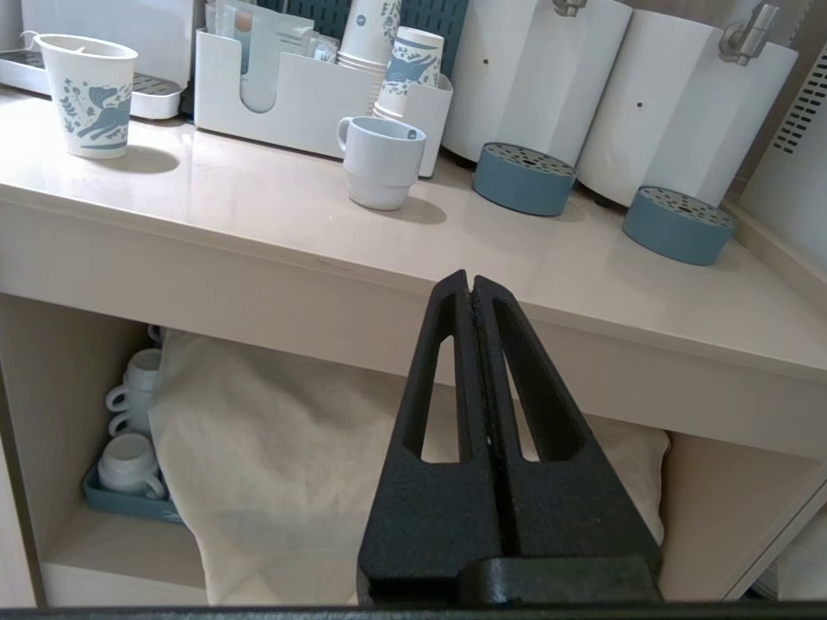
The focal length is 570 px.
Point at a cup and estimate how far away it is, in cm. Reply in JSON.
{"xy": [90, 63], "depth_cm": 45.7}
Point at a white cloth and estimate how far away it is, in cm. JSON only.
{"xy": [270, 418], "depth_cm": 72.4}
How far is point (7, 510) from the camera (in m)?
0.599
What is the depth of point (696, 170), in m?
0.704
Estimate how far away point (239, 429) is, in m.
0.715
